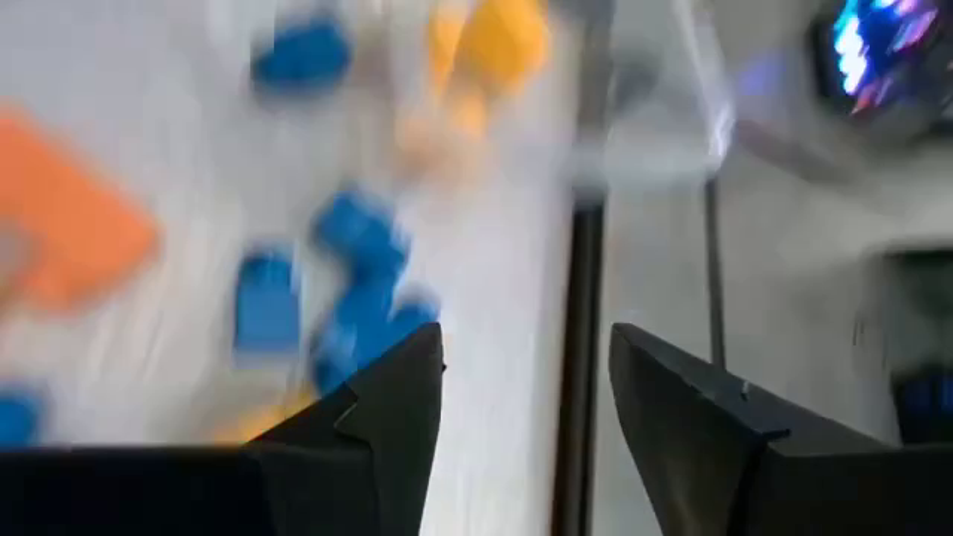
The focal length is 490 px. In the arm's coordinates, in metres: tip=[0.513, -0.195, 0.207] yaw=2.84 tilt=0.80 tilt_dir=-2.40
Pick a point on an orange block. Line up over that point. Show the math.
Orange block: at (84, 228)
Where the gripper would land: (330, 395)
Error right in the image ≈ -0.128 m
Error up in the image ≈ 0.071 m
Image right, in the arm's axes = (cos(yaw), sin(yaw)) = (cos(2.84), sin(2.84)) = (-0.955, 0.297)
Image up, in the arm's axes = (-sin(yaw), cos(yaw)) = (-0.297, -0.955)
Move = error right · image right + error up · image up = -0.128 · (-0.955, 0.297) + 0.071 · (-0.297, -0.955) = (0.101, -0.106) m
New position = tip + move = (0.513, -0.195) + (0.101, -0.106) = (0.614, -0.301) m
Distance to move = √(0.101² + (-0.106)²) = 0.146 m
Lined up to begin with (within 0.02 m)? 0.146 ≥ 0.02, so no
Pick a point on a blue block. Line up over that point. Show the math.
Blue block: at (265, 292)
Where the gripper would land: (330, 395)
Error right in the image ≈ -0.046 m
Error up in the image ≈ 0.050 m
Image right, in the arm's axes = (cos(yaw), sin(yaw)) = (cos(2.84), sin(2.84)) = (-0.955, 0.297)
Image up, in the arm's axes = (-sin(yaw), cos(yaw)) = (-0.297, -0.955)
Move = error right · image right + error up · image up = -0.046 · (-0.955, 0.297) + 0.050 · (-0.297, -0.955) = (0.029, -0.061) m
New position = tip + move = (0.513, -0.195) + (0.029, -0.061) = (0.542, -0.256) m
Distance to move = √(0.029² + (-0.061)²) = 0.068 m
Lined up to begin with (within 0.02 m)? 0.068 ≥ 0.02, so no
